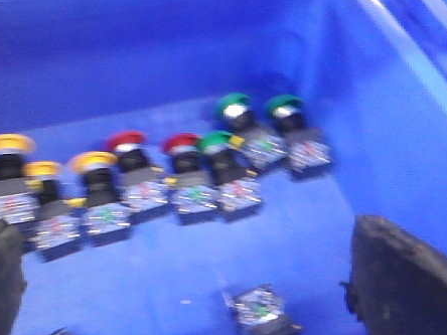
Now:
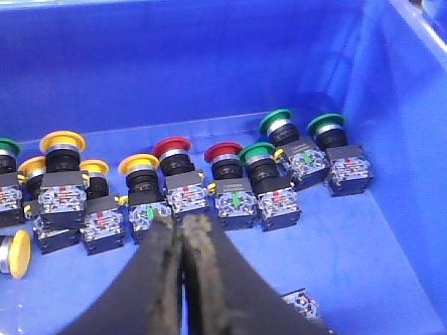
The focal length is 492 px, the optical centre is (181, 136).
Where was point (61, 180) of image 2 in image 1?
[7, 189]
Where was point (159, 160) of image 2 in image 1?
[114, 156]
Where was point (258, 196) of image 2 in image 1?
[219, 189]
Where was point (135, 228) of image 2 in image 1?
[93, 232]
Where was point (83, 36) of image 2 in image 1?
[18, 30]
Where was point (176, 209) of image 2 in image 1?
[135, 209]
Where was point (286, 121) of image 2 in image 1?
[244, 107]
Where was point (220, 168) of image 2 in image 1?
[179, 161]
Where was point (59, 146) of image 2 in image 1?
[2, 151]
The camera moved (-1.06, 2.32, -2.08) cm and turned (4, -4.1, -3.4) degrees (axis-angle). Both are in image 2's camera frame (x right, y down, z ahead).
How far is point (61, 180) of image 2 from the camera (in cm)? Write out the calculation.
Same point in image 1: (7, 189)
Lens distortion: small
Without the rotation = (7, 189) rotated by (-4, 4.1, 3.4) degrees = (41, 213)
Disparity in y = 213 − 180 = 33 px
Pixels from centre = 213 − 136 = 77 px
Depth = (focal length × move down − pixels from centre × move ahead) ÷ disparity = (492 × 2.32 − 77 × (-2.08)) ÷ 33 = (1141.44 − (-160.16)) ÷ 33 = 1301.6 ÷ 33 = 39.4 cm
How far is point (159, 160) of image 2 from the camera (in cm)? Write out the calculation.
Same point in image 1: (114, 156)
Lens distortion: small
Without the rotation = (114, 156) rotated by (-4, 4.1, 3.4) degrees = (147, 187)
Disparity in y = 187 − 160 = 27 px
Pixels from centre = 187 − 136 = 51 px
Depth = (focal length × move down − pixels from centre × move ahead) ÷ disparity = (492 × 2.32 − 51 × (-2.08)) ÷ 27 = (1141.44 − (-106.08)) ÷ 27 = 1247.52 ÷ 27 = 46.2 cm
